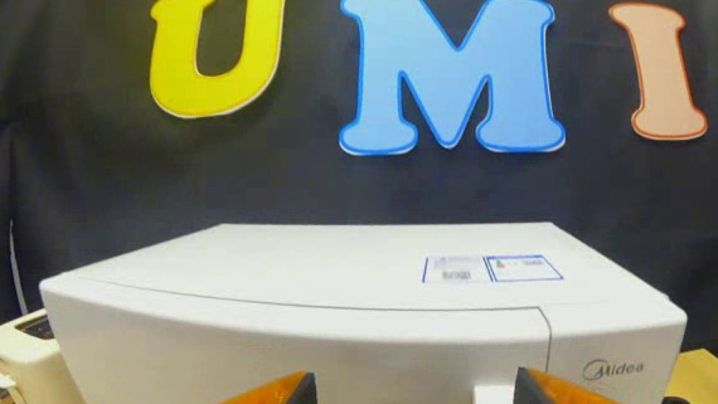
(1) How long would a straight line from the microwave located at <358, 375> to the small paper sticker located at <495, 266> be? Roughly is fine.
Solution: 12 centimeters
(2) What's the depth to the small paper sticker located at <495, 266>? Roughly is fine.
Solution: It's roughly 23 centimeters from the lens.
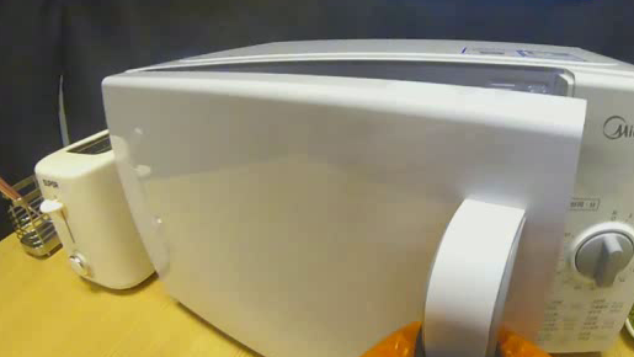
(3) How long would a straight line from the white microwave located at <630, 154> to the spot at pixel <433, 154> be? Roughly is fine.
Solution: 12 centimeters
(4) What's the depth to the spot at pixel <270, 159>? Roughly is fine.
Solution: It's roughly 16 centimeters from the lens.
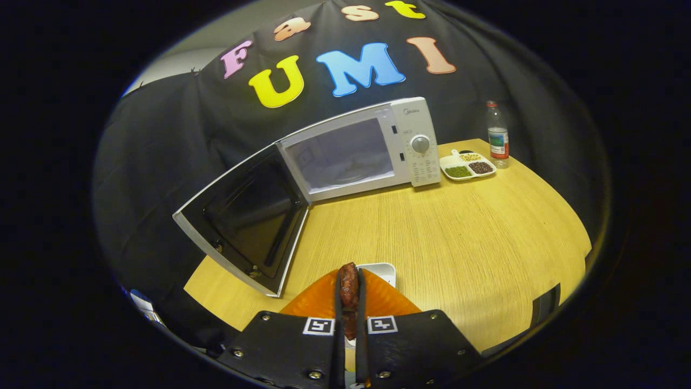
(5) How long would a straight line from the small white dish located at <380, 269> to the white microwave located at <415, 146> be? Roughly is fine.
Solution: 29 centimeters
(6) What's the depth to the white divided tray located at <467, 165>? Roughly is fine.
Solution: It's roughly 41 centimeters from the lens.
